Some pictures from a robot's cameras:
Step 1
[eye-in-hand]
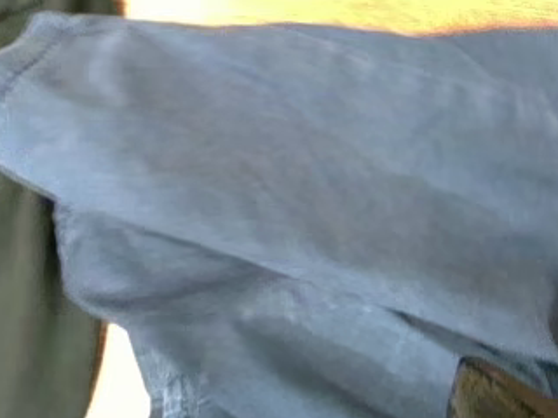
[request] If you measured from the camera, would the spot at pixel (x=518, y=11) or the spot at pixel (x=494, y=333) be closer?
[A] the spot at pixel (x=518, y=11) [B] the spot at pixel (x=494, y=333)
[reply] B
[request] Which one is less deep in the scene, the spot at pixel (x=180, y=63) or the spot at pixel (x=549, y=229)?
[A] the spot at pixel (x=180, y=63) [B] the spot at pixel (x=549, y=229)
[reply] A
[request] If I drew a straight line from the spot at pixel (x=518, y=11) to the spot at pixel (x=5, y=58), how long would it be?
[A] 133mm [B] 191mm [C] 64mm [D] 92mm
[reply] B
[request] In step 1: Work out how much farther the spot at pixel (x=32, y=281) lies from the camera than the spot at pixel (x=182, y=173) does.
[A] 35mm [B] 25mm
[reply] A
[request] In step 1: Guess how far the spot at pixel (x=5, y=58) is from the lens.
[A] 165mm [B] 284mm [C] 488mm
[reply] A
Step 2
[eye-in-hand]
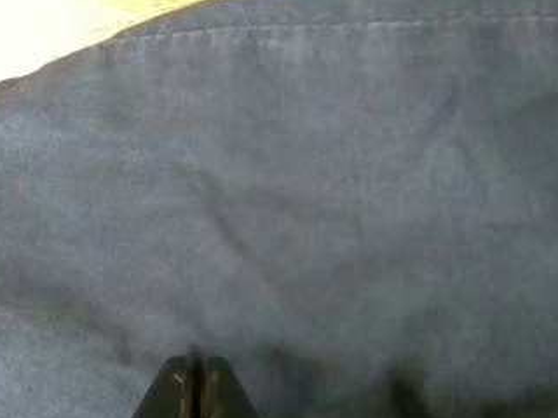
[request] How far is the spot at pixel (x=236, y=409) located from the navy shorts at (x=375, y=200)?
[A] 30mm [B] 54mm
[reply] B
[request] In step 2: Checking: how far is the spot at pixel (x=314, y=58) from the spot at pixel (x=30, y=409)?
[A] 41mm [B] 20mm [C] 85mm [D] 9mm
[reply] C
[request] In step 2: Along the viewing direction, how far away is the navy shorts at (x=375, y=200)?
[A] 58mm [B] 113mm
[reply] B
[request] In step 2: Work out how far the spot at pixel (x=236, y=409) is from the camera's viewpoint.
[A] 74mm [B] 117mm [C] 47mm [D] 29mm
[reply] A
